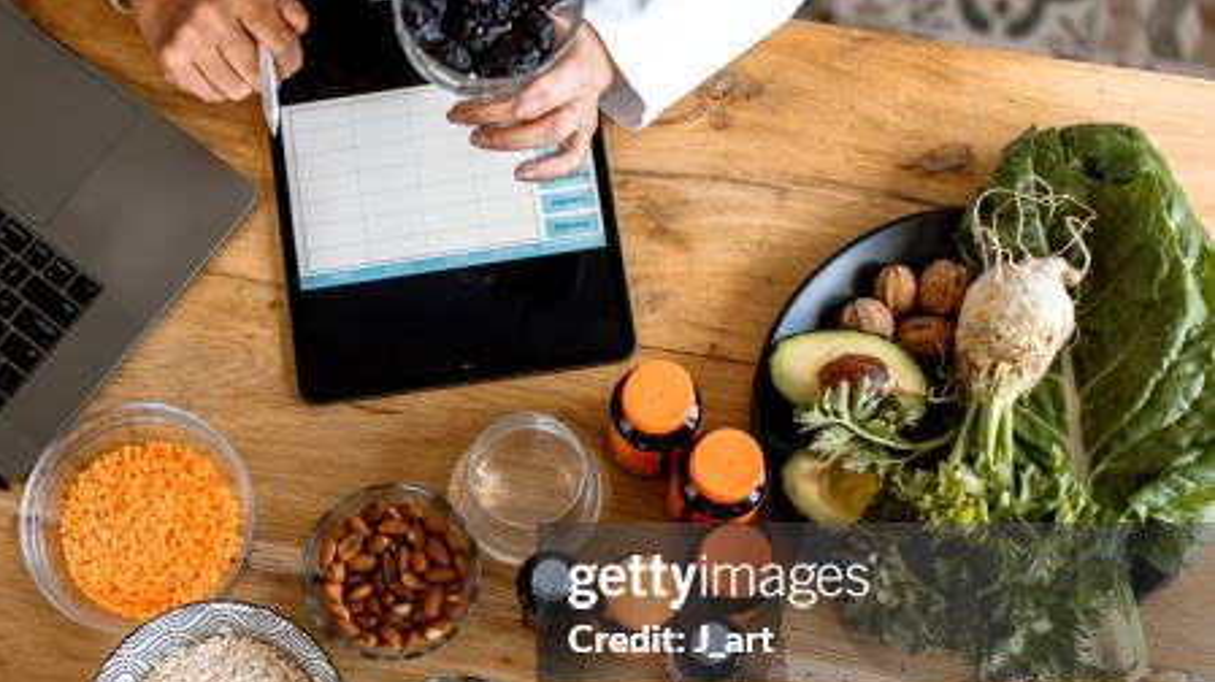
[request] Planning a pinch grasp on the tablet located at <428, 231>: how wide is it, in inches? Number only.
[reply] 9.5
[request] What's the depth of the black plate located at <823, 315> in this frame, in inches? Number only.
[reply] 57.6
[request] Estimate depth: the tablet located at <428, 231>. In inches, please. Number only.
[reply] 59.6
